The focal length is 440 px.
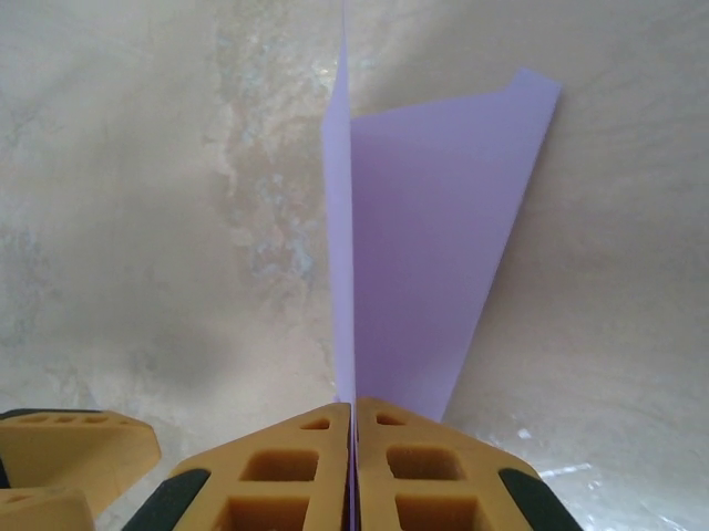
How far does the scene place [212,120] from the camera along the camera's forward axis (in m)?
0.237

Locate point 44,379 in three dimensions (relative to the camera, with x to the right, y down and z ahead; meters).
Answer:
(-0.257, 0.098, 0.361)

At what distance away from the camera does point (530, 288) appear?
5.67 inches

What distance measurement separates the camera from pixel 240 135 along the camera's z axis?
0.734 feet

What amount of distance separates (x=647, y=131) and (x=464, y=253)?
6.5 centimetres

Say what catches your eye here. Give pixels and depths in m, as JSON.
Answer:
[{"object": "paper plane", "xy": [434, 238], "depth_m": 0.164}]

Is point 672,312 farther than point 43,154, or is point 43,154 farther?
point 43,154

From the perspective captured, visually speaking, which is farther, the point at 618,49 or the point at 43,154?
the point at 43,154

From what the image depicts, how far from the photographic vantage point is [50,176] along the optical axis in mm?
355

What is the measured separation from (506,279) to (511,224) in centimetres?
1.9

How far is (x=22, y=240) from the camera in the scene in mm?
388

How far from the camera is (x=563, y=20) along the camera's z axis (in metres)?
0.138

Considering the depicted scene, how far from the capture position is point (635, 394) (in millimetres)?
127

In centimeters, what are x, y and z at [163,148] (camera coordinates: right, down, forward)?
(-11.4, -6.9, 26.3)

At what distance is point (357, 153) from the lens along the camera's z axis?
0.182 metres

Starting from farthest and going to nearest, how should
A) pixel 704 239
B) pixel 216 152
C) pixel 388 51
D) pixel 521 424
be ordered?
1. pixel 216 152
2. pixel 388 51
3. pixel 521 424
4. pixel 704 239

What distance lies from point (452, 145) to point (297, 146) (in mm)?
76

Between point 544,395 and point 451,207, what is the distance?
0.234 ft
